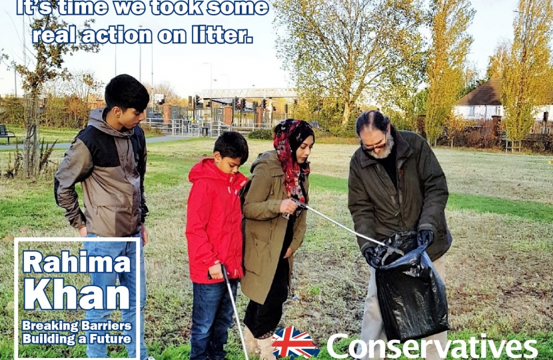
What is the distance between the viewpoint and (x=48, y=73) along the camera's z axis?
203 inches

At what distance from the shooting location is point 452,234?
17.4 feet

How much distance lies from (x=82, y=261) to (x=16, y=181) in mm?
4689

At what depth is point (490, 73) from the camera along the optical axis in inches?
665

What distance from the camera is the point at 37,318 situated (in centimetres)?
291

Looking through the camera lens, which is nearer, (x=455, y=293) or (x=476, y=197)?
(x=455, y=293)

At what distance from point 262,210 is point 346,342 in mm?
1061

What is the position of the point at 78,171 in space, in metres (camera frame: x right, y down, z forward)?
(-0.81, -0.04, 2.08)

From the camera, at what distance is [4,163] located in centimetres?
693

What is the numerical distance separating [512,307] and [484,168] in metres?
8.27

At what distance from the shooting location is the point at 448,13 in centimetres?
1051

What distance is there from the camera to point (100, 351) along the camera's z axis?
7.54ft

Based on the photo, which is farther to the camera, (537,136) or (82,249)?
(537,136)

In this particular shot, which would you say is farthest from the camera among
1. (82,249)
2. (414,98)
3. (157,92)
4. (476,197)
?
(414,98)

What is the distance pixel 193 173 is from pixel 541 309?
8.17 feet

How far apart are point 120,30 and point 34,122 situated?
3.60 metres

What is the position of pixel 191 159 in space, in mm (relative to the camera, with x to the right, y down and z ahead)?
(-1563, -386, 9273)

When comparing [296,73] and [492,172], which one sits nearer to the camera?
[296,73]

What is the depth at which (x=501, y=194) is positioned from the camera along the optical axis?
7715 mm

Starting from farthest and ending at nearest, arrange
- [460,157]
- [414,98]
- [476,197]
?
1. [460,157]
2. [414,98]
3. [476,197]

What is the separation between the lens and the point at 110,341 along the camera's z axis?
2293 millimetres

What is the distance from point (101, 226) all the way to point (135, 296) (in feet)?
1.28

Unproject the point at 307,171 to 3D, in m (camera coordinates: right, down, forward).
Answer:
(0.15, -0.04, 2.45)
